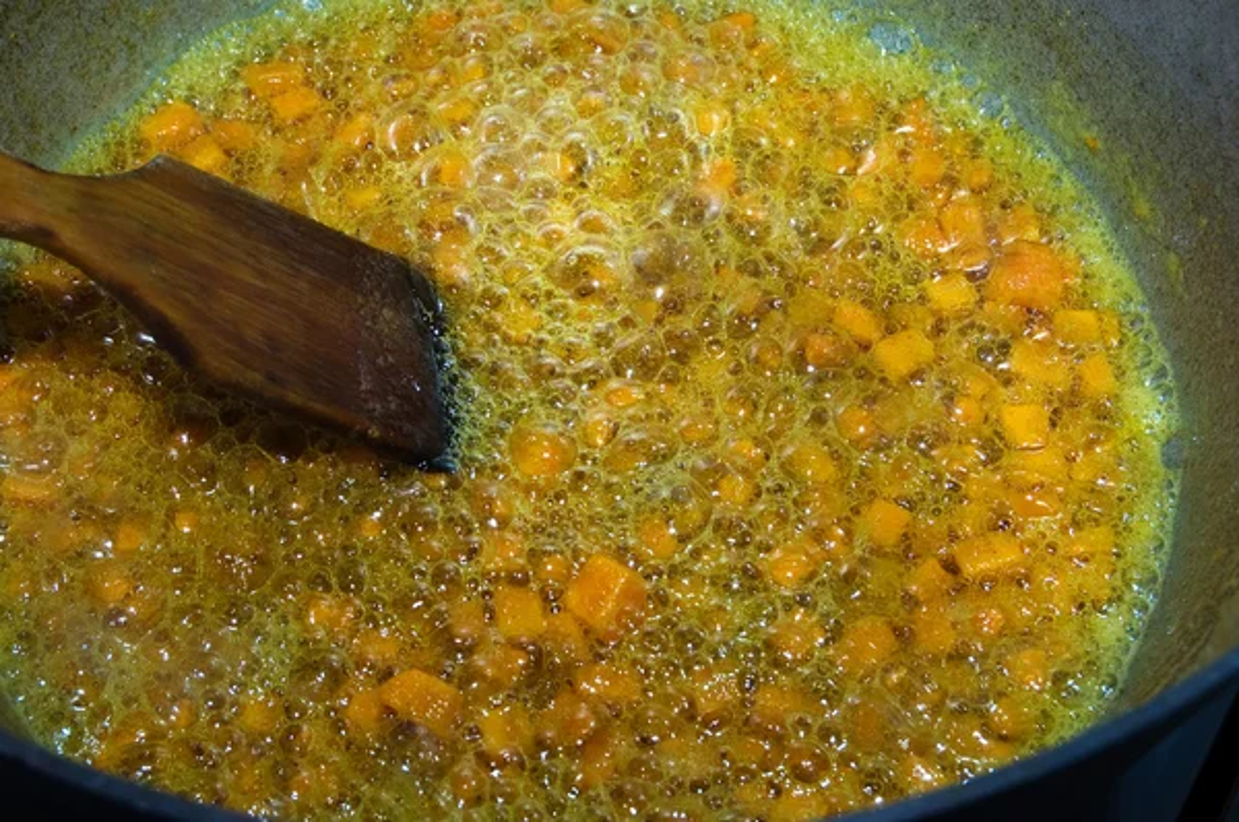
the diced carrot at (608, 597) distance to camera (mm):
404
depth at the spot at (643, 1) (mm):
499
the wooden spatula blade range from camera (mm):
397
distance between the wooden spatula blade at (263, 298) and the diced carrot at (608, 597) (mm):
85
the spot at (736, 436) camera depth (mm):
428
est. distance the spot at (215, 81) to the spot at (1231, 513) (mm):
240
